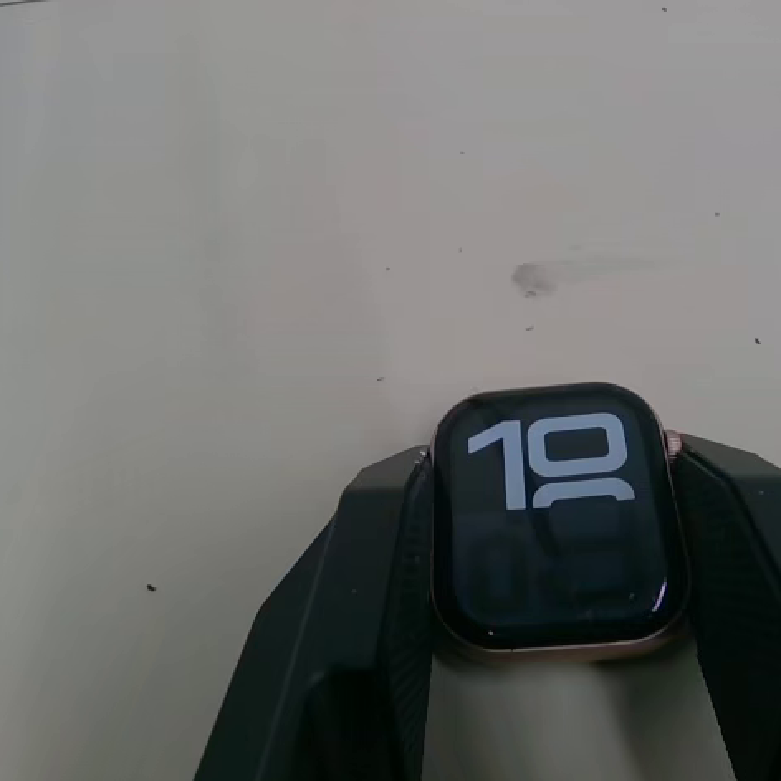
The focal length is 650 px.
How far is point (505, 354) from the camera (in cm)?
12.1
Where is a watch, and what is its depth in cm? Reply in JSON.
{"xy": [558, 546], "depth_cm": 8.6}
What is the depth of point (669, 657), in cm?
9.7
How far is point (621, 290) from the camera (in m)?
0.13
